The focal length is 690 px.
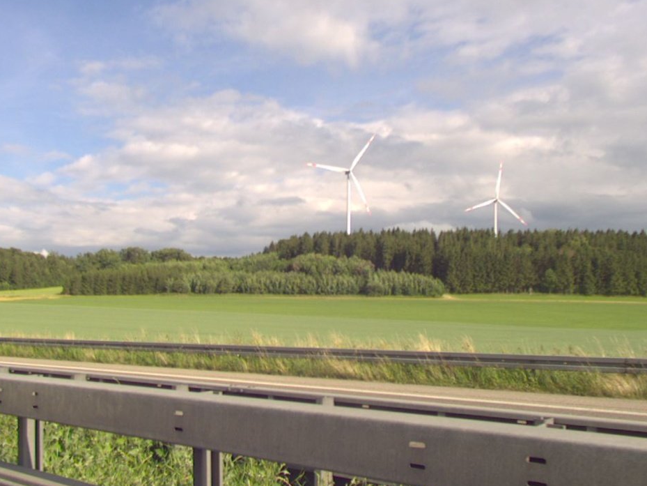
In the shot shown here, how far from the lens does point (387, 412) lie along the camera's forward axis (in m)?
11.6

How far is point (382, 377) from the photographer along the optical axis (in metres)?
17.3

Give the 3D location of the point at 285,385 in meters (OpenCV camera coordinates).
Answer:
(-0.89, 3.18, 15.76)

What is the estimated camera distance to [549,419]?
1077cm

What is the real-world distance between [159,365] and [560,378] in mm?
12394

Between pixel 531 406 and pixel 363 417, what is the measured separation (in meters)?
3.08

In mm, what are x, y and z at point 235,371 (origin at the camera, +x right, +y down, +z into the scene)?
(-2564, 3636, 19883)

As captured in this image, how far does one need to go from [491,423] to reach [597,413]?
2.12 m

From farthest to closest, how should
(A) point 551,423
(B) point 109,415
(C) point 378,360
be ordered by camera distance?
(C) point 378,360 > (B) point 109,415 > (A) point 551,423

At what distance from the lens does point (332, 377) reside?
18036mm

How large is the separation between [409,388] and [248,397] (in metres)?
4.01

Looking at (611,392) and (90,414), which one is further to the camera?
(611,392)

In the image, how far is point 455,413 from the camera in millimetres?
11346

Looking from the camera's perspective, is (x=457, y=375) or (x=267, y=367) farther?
(x=267, y=367)

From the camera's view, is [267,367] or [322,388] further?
[267,367]

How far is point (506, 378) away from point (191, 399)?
702 cm

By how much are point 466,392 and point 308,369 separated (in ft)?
17.4

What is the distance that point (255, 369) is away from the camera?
19730mm

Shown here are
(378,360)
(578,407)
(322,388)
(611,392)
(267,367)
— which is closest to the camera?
(578,407)

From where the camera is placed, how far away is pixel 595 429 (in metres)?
9.89

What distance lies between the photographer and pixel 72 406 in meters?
12.3

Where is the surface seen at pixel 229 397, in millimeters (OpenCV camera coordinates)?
(-1896, 3004, 13640)

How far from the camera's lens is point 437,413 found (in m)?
11.6
